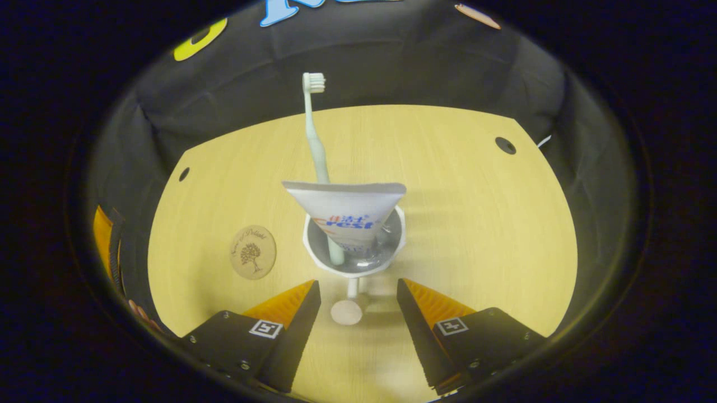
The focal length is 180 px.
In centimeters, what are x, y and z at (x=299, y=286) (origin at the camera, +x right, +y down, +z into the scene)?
(-4.9, 7.5, 12.8)

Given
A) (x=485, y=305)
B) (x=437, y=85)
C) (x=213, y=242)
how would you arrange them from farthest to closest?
(x=437, y=85) → (x=213, y=242) → (x=485, y=305)

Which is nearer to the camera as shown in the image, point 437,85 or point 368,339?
point 368,339

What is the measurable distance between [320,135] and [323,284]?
0.295m

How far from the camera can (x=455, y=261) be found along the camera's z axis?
195 millimetres

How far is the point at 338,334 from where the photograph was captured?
0.169 m

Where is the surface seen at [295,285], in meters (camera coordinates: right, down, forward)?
(-0.084, 0.118, 0.203)

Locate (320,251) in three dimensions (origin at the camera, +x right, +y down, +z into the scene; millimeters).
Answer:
(-32, 41, 137)

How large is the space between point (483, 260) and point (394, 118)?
0.331 metres

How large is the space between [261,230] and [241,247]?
0.161 feet

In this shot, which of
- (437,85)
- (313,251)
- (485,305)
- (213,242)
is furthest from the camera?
(437,85)

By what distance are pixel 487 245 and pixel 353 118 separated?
0.359 meters

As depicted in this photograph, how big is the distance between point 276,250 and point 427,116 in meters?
0.400

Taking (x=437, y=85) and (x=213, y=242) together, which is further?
(x=437, y=85)

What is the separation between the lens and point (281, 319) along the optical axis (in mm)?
78

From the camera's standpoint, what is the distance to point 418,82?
0.345m

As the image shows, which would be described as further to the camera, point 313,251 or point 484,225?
point 484,225

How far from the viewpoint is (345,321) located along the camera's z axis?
0.096 m

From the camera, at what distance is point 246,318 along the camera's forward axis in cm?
6.5

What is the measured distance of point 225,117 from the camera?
0.417m

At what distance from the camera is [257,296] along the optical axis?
0.197m

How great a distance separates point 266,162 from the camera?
0.994 feet

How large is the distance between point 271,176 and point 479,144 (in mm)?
395
